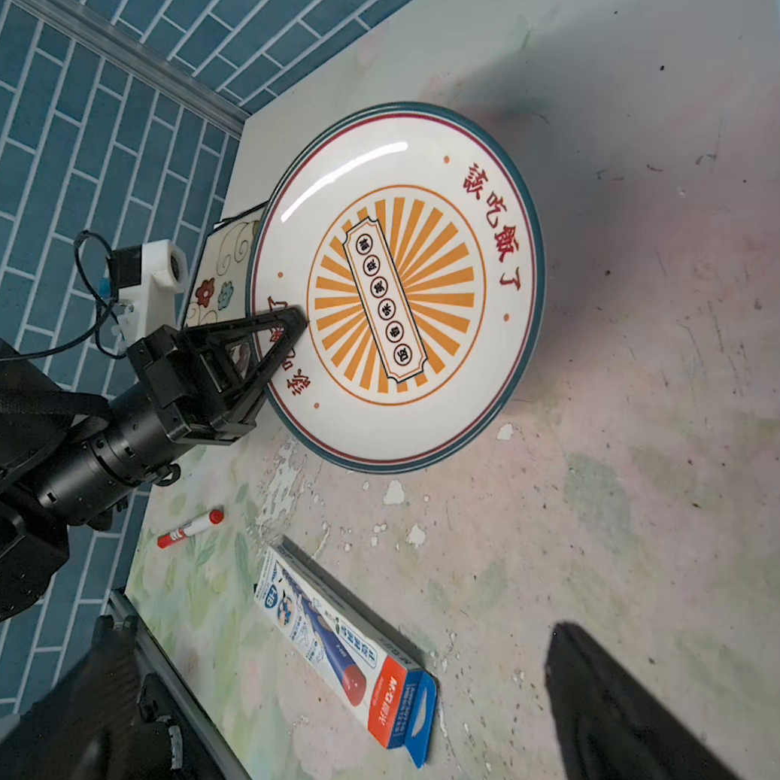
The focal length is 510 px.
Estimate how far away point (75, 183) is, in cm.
72.9
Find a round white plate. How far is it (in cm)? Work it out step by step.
Location: (399, 237)
Edges: (357, 114), (439, 459)
Apparent span = sqrt((439 - 357)**2 + (459 - 114)**2) = 355 px
Physical span ~ 18.9 cm
Distance = focal length * physical span / apparent span = 510 * 18.9 / 355 = 27.2 cm
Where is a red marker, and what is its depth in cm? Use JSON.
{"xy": [213, 519], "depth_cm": 57.5}
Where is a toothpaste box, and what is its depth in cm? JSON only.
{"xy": [374, 675], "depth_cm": 33.8}
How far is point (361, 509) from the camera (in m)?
0.41
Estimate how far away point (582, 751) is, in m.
0.07
